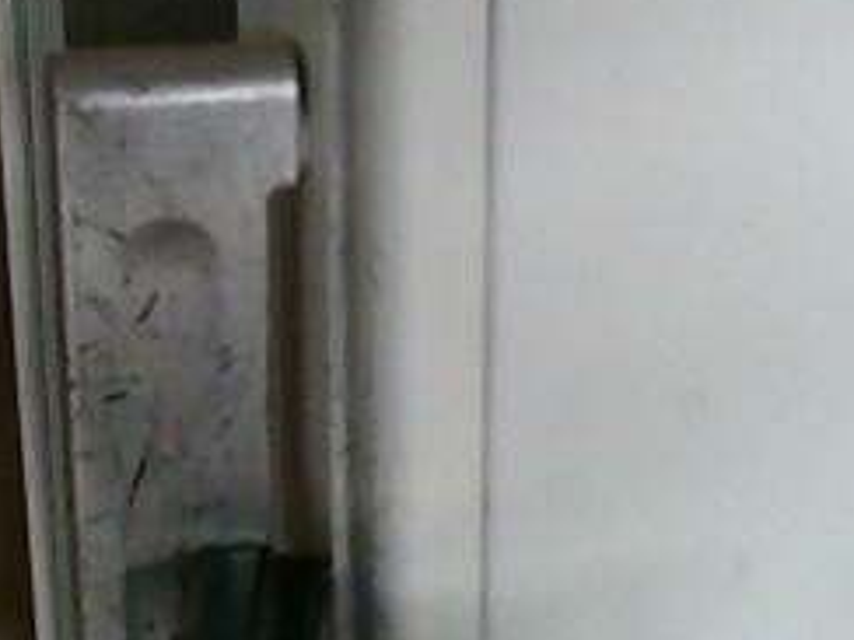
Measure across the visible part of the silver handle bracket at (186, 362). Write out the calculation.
Physical size ≈ 2.2 cm
Edge pixels: (67, 367), (270, 360)
Size in the image = sqrt((270 - 67)^2 + (367 - 360)^2) = 203 px
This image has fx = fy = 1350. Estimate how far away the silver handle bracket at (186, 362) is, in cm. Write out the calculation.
Depth = focal length * physical size / size in the image = 1350 * 2.2 / 203 = 14.6 cm
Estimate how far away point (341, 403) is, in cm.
14.3
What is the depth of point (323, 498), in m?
0.146
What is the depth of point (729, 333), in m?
0.160
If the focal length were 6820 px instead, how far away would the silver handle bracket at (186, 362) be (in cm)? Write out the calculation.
Depth = focal length * physical size / size in the image = 6820 * 2.2 / 203 = 73.9 cm
